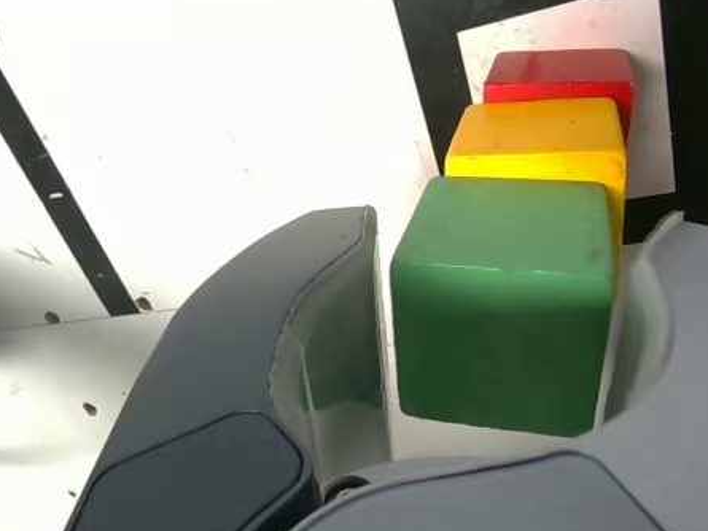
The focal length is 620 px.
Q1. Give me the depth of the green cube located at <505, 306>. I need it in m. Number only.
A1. 0.110

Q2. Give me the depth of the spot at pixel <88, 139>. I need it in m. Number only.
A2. 0.270

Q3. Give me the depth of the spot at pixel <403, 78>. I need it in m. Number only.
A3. 0.217

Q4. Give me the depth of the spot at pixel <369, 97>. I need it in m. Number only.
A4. 0.225

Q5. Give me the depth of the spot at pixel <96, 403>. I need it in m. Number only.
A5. 0.367

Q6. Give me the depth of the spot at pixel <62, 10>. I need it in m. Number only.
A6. 0.241

